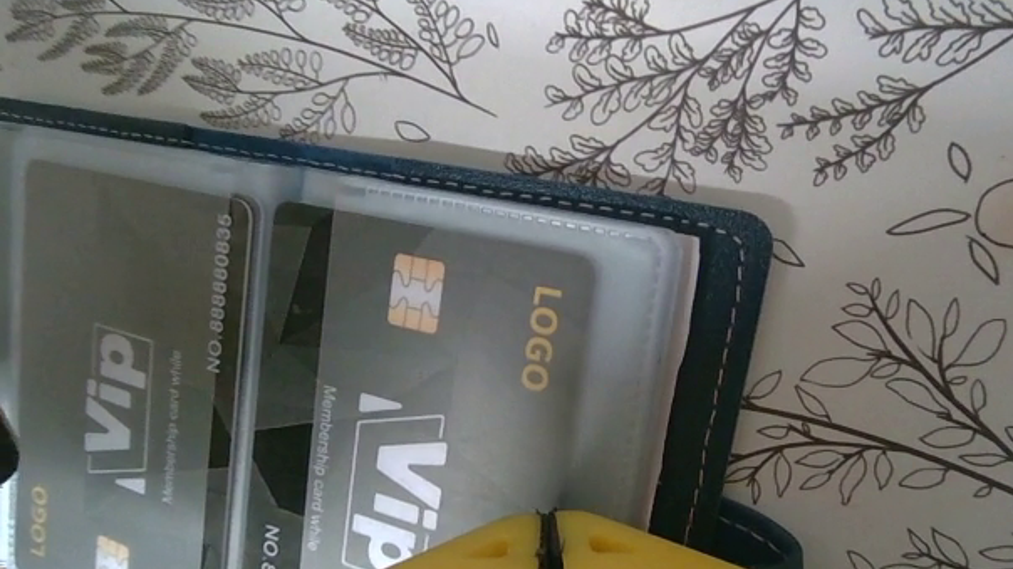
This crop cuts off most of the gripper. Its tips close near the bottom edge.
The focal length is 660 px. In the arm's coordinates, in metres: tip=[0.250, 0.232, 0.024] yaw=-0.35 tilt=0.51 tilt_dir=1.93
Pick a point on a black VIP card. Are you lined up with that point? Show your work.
Black VIP card: at (136, 267)
Spot straight below the gripper: (574, 511)
Gap right in the image ≈ -0.075 m
Gap up in the image ≈ 0.041 m
Image right, in the arm's axes = (cos(yaw), sin(yaw)) = (cos(-0.35), sin(-0.35)) = (0.939, -0.343)
Image up, in the arm's axes = (-sin(yaw), cos(yaw)) = (0.343, 0.939)
Move = gap right × image right + gap up × image up = -0.075 × (0.939, -0.343) + 0.041 × (0.343, 0.939) = (-0.056, 0.064) m
Target = tip + move = (0.250, 0.232) + (-0.056, 0.064) = (0.194, 0.296) m
Length of the move = √((-0.056)² + 0.064²) = 0.085 m
Lined up (within 0.02 m)? 0.085 ≥ 0.02, so no
